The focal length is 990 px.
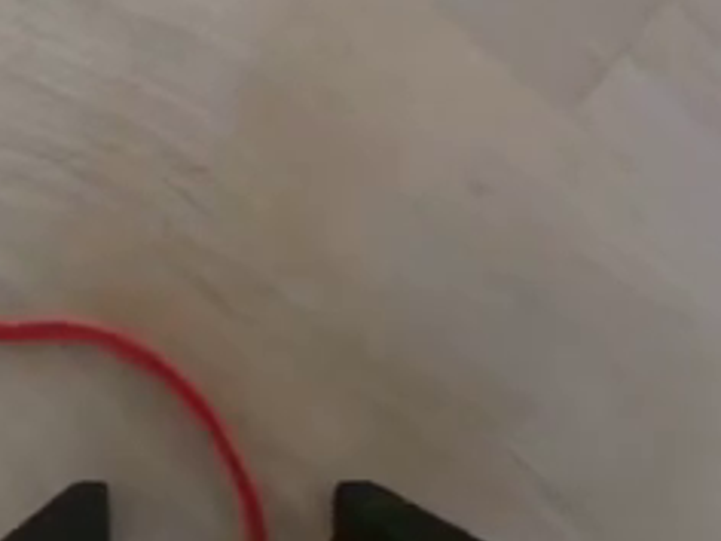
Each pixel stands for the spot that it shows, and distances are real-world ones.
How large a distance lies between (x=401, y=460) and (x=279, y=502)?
0.040ft

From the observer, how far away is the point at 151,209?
91 millimetres

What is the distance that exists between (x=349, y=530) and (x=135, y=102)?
0.148ft

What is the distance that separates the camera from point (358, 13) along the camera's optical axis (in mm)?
93

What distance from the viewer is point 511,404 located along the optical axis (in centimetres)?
9.8

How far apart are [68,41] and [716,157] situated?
59 mm

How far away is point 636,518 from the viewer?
0.101 m

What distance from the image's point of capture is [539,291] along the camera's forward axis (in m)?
0.098

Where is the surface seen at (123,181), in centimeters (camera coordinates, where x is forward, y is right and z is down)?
(9.0, -2.2, -0.8)

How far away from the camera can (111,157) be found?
0.296 ft

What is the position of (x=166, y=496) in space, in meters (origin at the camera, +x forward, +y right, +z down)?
(0.093, -0.019, 0.022)

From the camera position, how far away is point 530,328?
9.8 centimetres

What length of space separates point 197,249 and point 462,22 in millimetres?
31

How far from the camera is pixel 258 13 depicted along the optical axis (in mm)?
92

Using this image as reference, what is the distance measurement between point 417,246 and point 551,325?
0.048 ft

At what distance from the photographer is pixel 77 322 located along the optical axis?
0.091 metres

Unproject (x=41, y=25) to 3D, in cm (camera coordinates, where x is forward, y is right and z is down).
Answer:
(8.8, -2.9, -2.2)

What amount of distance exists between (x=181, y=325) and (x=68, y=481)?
1.9 cm
